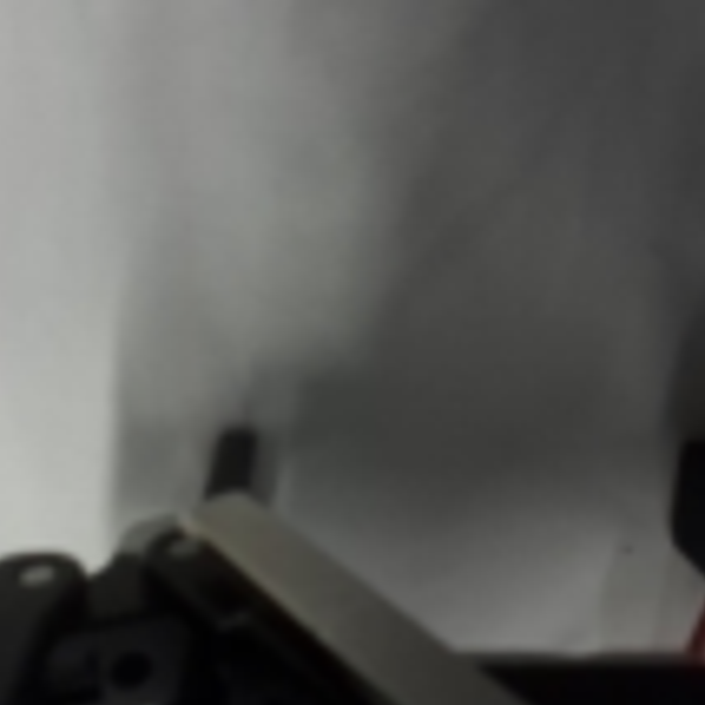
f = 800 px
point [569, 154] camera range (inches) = 5.5
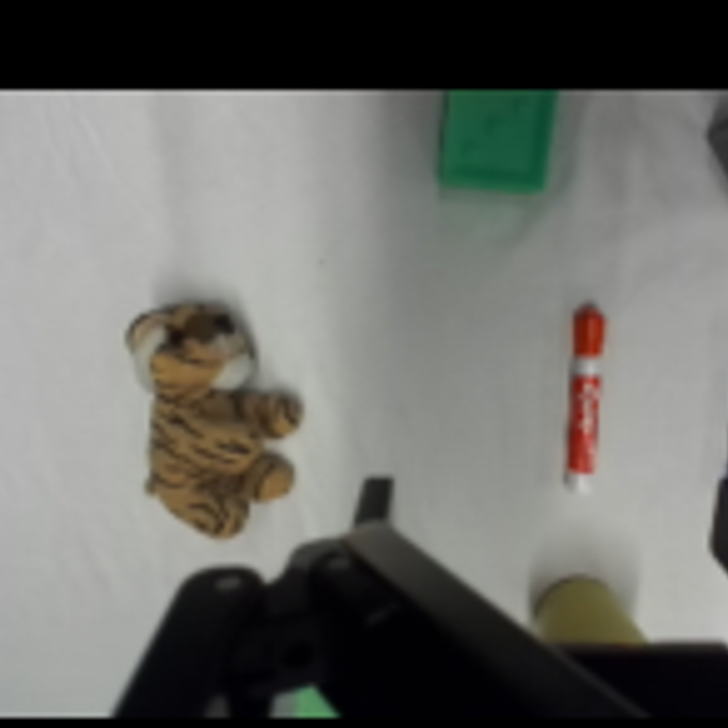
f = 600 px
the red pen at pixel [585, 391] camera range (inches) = 15.1
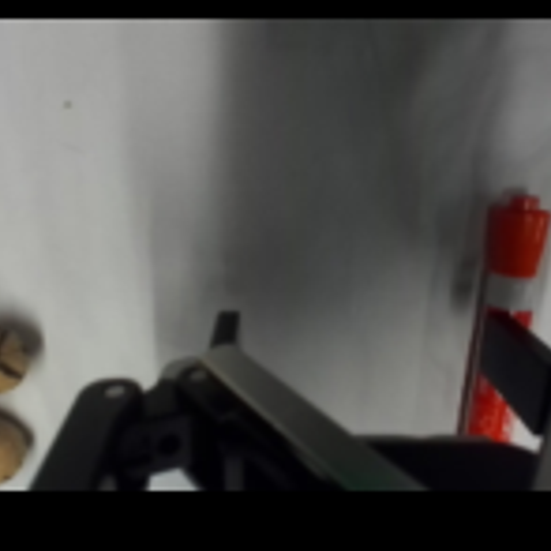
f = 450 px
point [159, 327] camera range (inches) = 7.4
